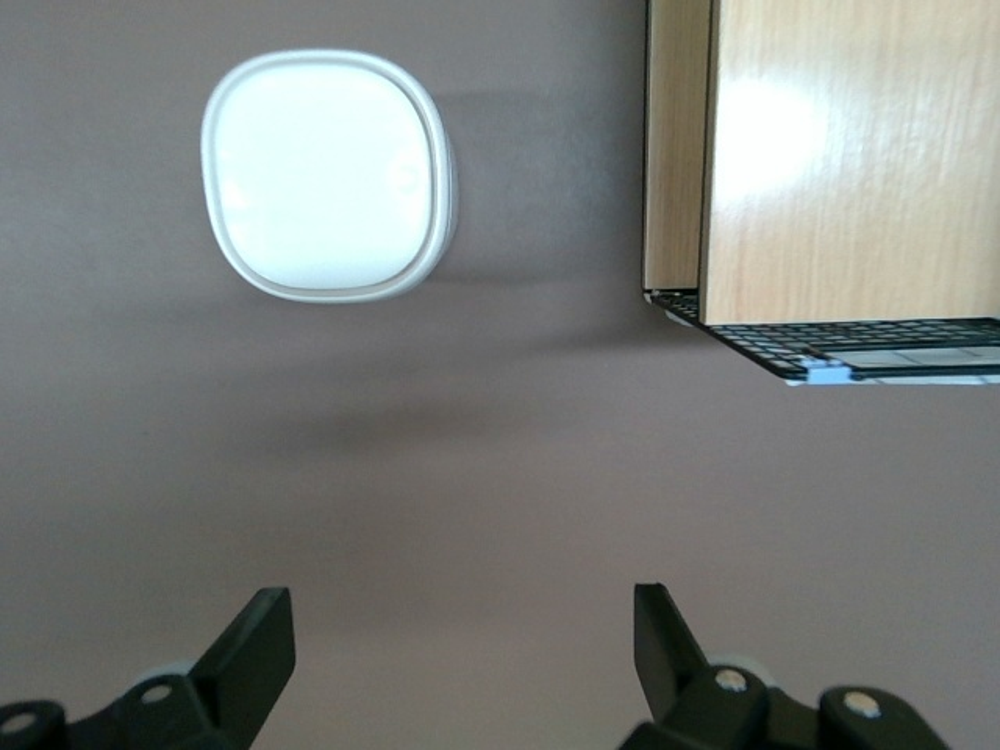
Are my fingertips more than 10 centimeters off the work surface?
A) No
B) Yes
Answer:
B) Yes
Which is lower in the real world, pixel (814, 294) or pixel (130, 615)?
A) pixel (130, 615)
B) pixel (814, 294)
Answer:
A) pixel (130, 615)
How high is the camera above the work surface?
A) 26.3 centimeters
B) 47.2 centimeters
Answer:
B) 47.2 centimeters
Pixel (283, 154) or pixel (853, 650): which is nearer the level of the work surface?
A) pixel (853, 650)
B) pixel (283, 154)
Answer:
A) pixel (853, 650)
